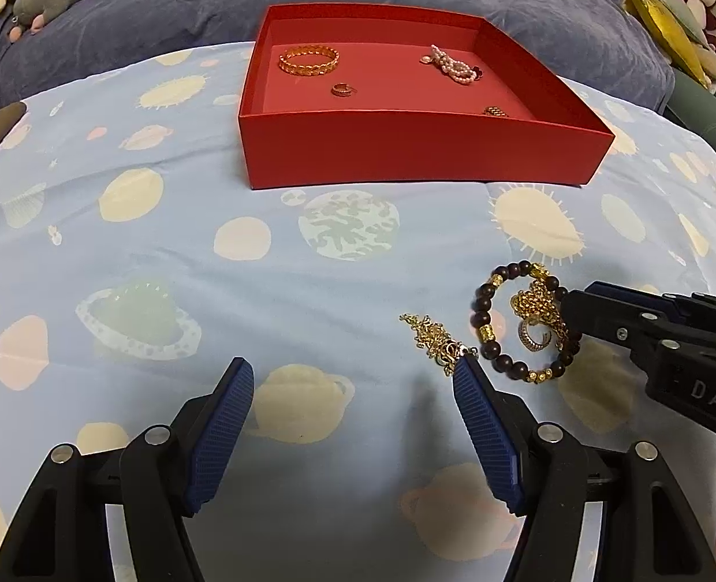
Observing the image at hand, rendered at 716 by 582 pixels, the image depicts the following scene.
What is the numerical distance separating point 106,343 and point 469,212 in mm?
205

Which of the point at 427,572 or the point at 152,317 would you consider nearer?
the point at 427,572

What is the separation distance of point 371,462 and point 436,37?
408 millimetres

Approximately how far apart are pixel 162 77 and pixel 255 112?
0.171m

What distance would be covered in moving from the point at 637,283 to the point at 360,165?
0.197 m

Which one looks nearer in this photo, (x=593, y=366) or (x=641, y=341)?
(x=641, y=341)

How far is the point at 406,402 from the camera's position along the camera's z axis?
0.139m

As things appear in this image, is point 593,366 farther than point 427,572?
Yes

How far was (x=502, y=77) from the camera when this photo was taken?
0.300 meters

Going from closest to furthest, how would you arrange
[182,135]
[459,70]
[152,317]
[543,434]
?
[543,434], [152,317], [182,135], [459,70]

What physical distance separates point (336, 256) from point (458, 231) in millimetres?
70

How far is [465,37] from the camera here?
1.057 ft

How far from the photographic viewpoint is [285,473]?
0.394 feet

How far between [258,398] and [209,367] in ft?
0.082

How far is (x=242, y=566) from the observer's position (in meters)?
0.098

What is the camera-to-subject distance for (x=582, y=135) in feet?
0.593

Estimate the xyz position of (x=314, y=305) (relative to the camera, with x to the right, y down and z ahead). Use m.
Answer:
(-0.019, 0.007, 0.158)

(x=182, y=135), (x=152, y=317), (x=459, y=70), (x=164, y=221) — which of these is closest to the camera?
(x=152, y=317)

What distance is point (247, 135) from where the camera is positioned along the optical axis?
16.0cm

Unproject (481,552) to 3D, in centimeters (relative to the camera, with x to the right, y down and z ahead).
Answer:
(4.9, 10.3, 10.7)

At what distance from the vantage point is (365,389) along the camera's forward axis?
0.461ft

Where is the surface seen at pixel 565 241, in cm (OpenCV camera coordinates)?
(13.0, -2.9, 19.5)

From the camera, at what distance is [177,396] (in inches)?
5.10
